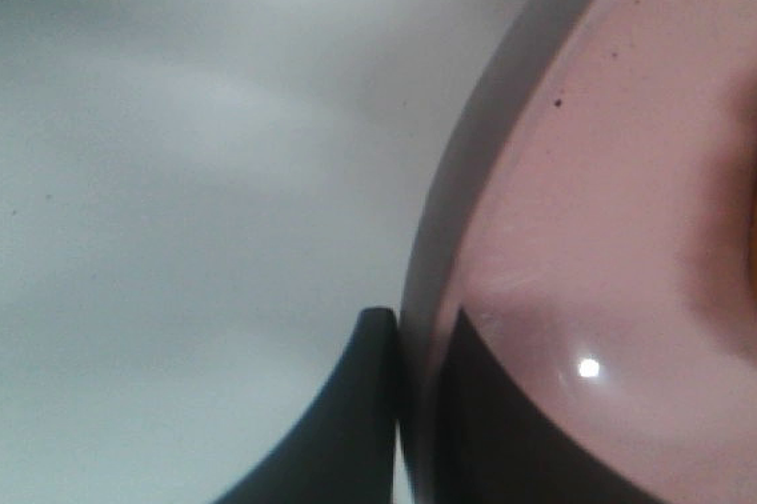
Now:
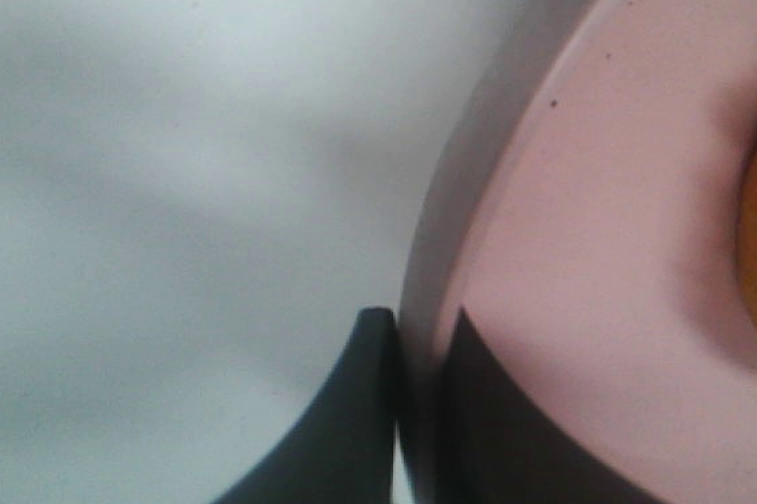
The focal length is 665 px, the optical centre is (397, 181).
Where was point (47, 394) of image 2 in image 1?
[403, 128]
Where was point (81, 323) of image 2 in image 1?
[434, 57]
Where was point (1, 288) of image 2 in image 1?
[380, 17]
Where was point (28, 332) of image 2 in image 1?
[395, 64]
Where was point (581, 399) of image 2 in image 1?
out of view
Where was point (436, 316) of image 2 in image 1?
moved
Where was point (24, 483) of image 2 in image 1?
[378, 217]
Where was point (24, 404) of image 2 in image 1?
[386, 138]
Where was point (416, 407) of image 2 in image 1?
on the gripper
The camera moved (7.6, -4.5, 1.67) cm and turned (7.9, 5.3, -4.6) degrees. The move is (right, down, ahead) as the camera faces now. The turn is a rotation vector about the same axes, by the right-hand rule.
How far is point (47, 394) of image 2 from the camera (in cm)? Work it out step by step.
Same point in image 1: (403, 128)
Lens distortion: small
Without the rotation = (403, 128) rotated by (-7.9, -5.3, 4.6) degrees = (342, 218)
Parallax in x = 342 - 47 = 295 px
Pixels from centre = 342 - 397 = -55 px
Depth = (focal length · move right - pixels from centre · move ahead) / parallax = (665 · 7.6 - (-55) · 1.67) / 295 = (5054 - (-91.85)) / 295 = 5145.85 / 295 = 17.4 cm
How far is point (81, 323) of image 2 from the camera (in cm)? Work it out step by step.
Same point in image 1: (434, 57)
Lens distortion: small
Without the rotation = (434, 57) rotated by (-7.9, -5.3, 4.6) degrees = (378, 151)
Parallax in x = 378 - 81 = 297 px
Pixels from centre = 378 - 397 = -19 px
Depth = (focal length · move right - pixels from centre · move ahead) / parallax = (665 · 7.6 - (-19) · 1.67) / 297 = (5054 - (-31.73)) / 297 = 5085.73 / 297 = 17.1 cm
